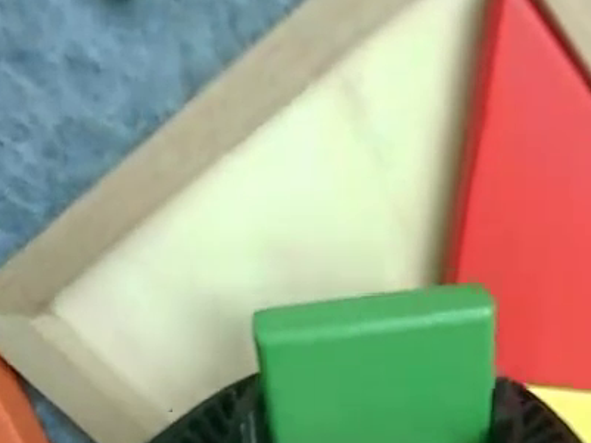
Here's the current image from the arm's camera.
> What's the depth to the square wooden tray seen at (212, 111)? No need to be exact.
0.11 m.
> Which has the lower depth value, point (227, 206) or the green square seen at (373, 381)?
The green square seen at (373, 381).
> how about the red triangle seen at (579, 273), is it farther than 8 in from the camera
No.
